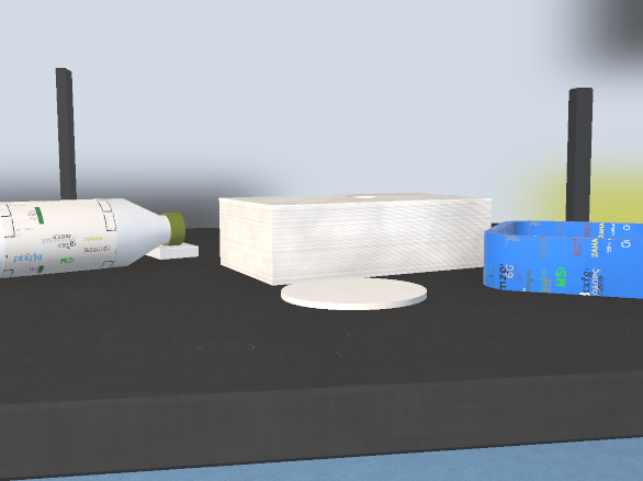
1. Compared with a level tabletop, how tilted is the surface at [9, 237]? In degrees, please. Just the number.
81
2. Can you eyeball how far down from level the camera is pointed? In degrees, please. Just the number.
6
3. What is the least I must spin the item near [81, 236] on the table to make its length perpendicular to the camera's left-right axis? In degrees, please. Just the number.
54
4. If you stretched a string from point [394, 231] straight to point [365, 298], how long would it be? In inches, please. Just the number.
5
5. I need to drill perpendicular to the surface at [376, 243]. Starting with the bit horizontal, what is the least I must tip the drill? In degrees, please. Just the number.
0
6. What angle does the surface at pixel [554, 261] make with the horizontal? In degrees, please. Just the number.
90
